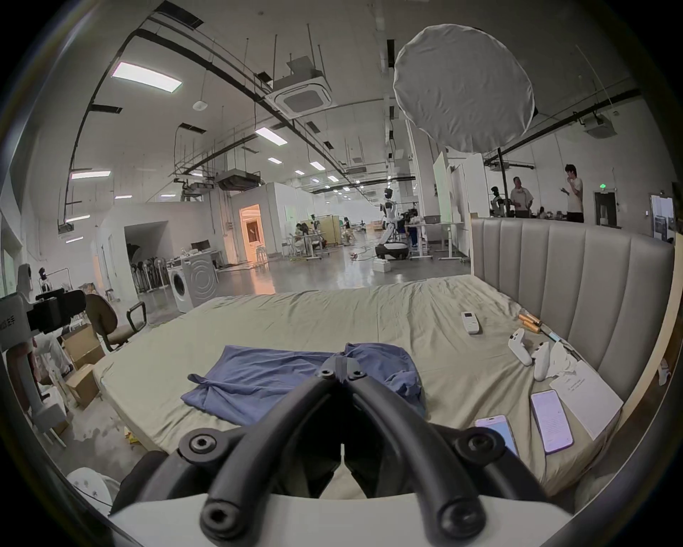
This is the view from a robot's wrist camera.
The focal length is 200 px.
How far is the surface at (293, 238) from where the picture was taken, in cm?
704.3 centimetres
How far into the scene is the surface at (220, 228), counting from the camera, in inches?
272.7 inches
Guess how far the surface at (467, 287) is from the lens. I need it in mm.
916 millimetres
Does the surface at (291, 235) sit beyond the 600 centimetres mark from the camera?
Yes
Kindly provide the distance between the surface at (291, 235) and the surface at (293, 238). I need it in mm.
435 millimetres
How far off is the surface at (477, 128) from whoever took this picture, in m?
0.797 metres
